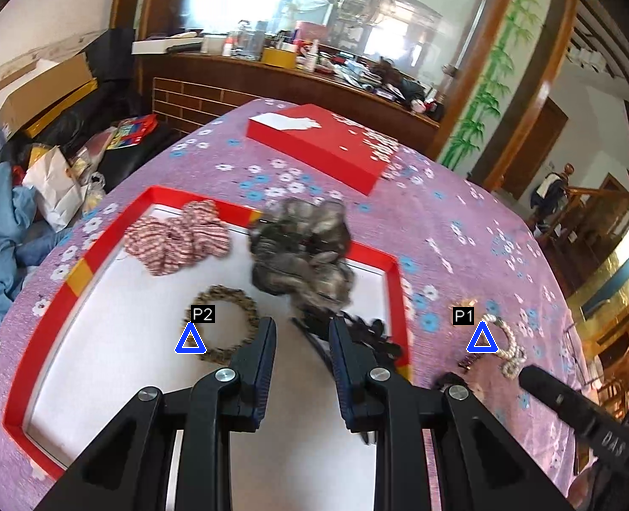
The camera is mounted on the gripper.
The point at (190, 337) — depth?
About 158 mm from the camera.
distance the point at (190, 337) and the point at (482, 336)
~311 mm
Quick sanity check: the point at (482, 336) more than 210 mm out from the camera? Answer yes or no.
yes
